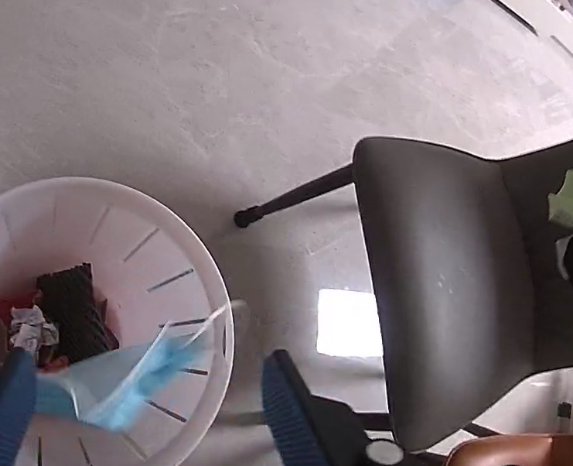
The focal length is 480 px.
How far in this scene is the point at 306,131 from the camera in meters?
1.176

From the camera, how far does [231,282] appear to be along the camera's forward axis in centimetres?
97.4

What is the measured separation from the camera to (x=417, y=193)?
672 millimetres

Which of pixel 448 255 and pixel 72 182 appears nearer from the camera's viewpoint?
pixel 72 182

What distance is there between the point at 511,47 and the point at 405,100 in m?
1.130

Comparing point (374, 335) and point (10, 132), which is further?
point (374, 335)

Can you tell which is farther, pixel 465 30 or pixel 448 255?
pixel 465 30

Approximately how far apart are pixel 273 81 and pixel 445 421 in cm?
87.4

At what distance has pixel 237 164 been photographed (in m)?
1.046

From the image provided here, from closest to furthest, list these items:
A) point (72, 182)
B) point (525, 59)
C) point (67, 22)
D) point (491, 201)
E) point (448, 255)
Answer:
point (72, 182), point (448, 255), point (491, 201), point (67, 22), point (525, 59)

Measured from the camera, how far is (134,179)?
90.9 centimetres

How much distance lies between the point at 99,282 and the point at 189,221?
0.454m

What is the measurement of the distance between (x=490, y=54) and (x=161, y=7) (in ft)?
4.986

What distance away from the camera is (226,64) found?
1098 mm

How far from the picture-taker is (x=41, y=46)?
0.863 meters

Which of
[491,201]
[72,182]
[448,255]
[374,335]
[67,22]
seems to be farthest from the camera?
[374,335]

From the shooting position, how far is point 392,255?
0.625m

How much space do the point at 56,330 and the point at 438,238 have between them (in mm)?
525

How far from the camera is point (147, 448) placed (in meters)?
0.362

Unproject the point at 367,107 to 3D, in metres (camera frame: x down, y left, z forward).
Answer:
(-0.349, -0.244, 1.326)

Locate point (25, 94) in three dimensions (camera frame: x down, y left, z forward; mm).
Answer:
(-286, 505, 824)

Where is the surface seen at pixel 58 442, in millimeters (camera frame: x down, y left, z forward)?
(201, 206, 383)

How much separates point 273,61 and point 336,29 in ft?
1.023
